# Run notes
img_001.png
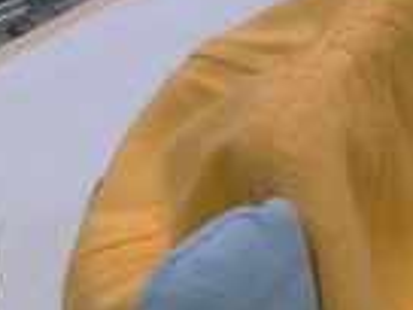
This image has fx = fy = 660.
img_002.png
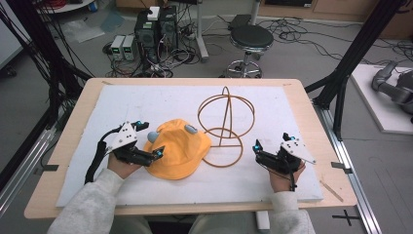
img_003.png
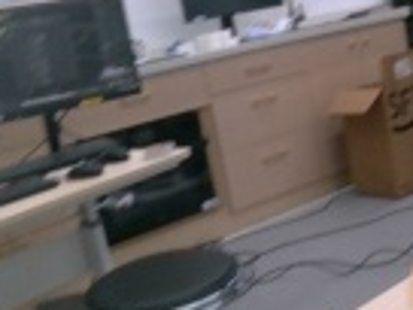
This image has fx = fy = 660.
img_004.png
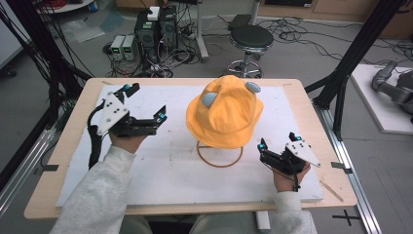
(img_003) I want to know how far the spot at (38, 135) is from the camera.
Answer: 261.4 cm
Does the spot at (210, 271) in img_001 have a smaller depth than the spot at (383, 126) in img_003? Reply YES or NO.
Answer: YES
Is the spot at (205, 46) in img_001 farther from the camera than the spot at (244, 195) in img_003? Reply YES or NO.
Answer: NO
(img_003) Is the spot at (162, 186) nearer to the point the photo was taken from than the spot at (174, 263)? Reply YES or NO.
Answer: NO
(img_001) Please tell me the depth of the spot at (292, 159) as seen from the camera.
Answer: 10.0 cm
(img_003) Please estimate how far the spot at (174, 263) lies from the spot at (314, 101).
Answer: 210.2 cm
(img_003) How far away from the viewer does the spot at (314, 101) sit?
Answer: 332.3 cm
